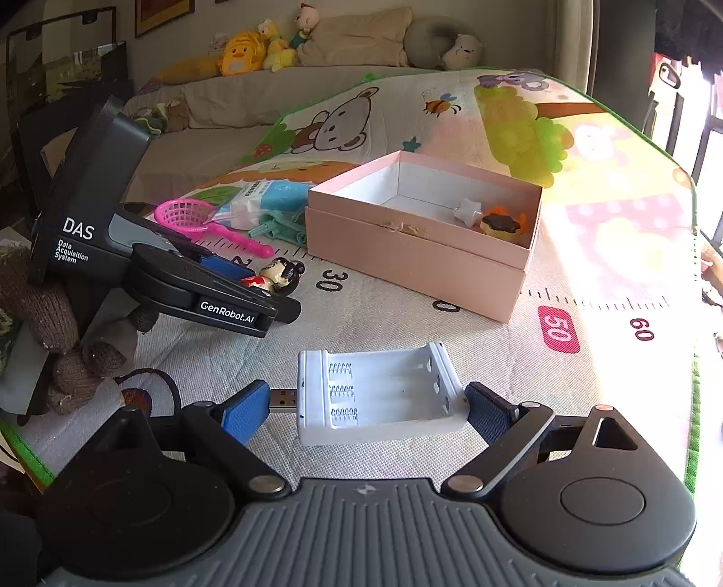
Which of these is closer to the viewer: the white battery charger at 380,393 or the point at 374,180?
The white battery charger at 380,393
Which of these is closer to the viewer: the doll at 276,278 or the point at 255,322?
The point at 255,322
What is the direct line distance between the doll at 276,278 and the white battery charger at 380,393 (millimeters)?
158 mm
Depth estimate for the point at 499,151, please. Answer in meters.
0.496 m
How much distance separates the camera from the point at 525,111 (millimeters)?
477 mm
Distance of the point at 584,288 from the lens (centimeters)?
29.9 cm
